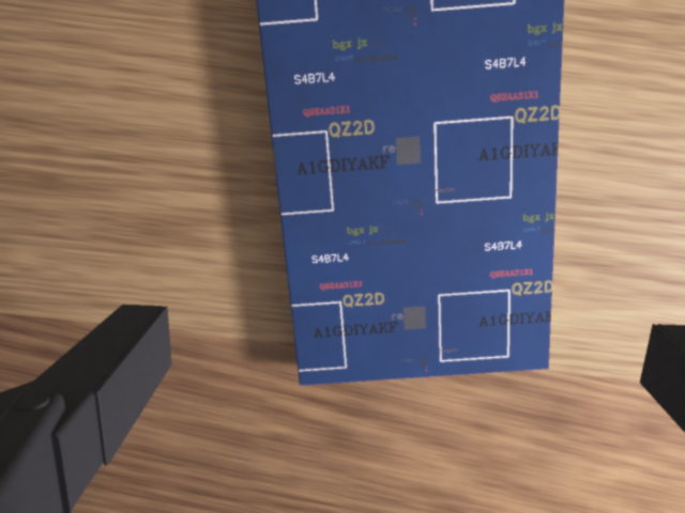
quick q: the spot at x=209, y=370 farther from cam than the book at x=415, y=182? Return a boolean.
True
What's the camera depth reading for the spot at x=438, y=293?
14.0 inches
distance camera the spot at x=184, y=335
15.6 inches
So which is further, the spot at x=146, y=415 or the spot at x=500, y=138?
The spot at x=146, y=415
